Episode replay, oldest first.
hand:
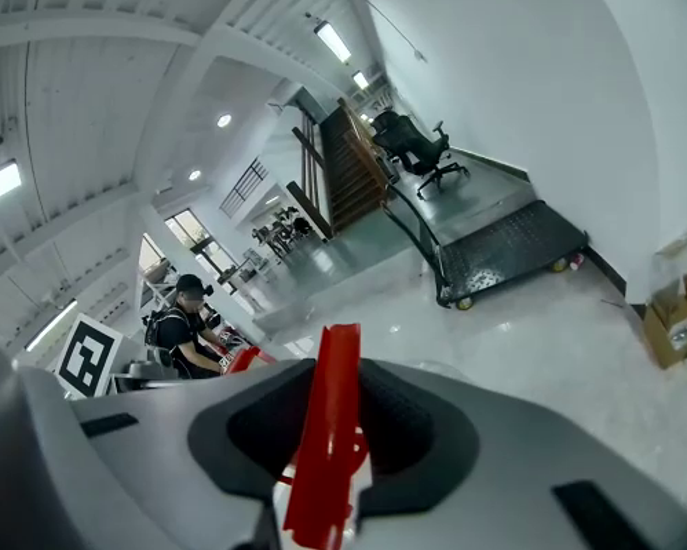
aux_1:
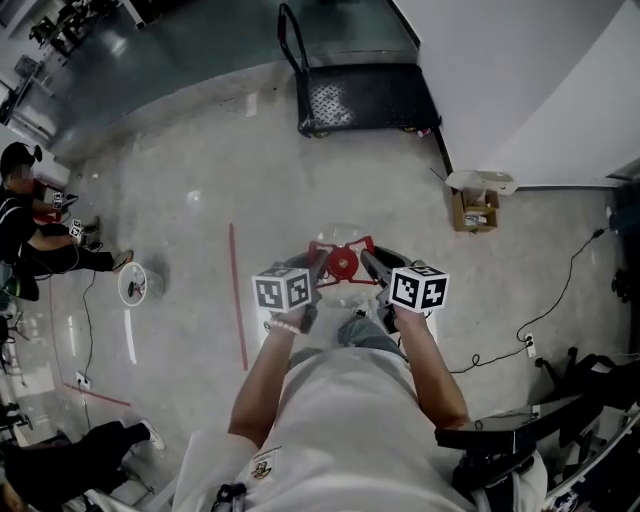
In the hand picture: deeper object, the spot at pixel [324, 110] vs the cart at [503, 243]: The spot at pixel [324, 110]
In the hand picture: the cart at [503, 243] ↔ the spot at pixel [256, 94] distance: 813 centimeters
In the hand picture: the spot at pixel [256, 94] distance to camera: 523 centimeters
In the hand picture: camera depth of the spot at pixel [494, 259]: 115 centimeters
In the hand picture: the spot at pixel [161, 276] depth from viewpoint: 239 centimeters
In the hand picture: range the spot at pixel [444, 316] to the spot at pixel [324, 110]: 742 centimeters
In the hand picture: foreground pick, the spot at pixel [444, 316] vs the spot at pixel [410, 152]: The spot at pixel [444, 316]
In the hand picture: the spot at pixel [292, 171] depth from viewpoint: 385 centimeters
